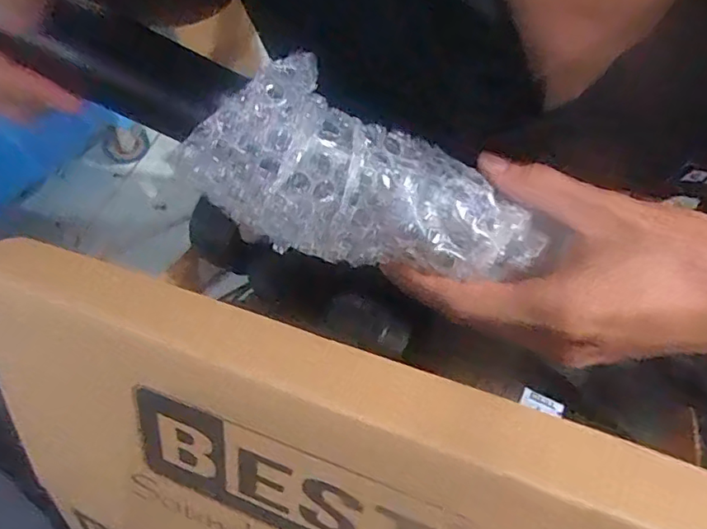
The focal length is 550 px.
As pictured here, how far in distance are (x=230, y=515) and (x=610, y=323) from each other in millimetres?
165

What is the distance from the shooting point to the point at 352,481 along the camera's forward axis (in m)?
0.18

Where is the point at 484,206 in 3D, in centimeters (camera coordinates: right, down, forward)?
(5.6, -2.5, 24.1)

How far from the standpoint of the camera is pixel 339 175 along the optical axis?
22.4 centimetres

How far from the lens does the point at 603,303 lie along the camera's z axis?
22.3 centimetres

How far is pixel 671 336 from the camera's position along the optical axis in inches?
8.98

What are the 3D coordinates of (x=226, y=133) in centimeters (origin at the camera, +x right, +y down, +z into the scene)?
(-4.8, -5.0, 20.4)

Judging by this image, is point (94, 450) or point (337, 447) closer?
point (337, 447)

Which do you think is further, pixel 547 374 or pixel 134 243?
pixel 134 243

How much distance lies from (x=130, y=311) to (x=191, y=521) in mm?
102

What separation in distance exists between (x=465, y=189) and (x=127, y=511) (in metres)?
0.21

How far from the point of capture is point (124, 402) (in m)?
0.20

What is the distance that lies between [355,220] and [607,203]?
0.10 m

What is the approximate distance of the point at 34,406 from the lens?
221mm

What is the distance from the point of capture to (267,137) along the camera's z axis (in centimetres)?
20.5

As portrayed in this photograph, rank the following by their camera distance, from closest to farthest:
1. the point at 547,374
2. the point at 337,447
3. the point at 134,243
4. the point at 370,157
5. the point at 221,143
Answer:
the point at 337,447 → the point at 221,143 → the point at 370,157 → the point at 547,374 → the point at 134,243

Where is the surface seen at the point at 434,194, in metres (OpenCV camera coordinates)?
(0.034, -0.030, 0.237)

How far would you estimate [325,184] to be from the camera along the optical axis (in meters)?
0.22

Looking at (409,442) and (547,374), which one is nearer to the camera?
(409,442)

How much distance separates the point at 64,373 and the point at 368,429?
0.12m

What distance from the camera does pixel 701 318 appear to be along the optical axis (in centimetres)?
22.4

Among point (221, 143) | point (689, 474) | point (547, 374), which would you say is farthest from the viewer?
point (547, 374)

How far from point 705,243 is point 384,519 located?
16.2cm
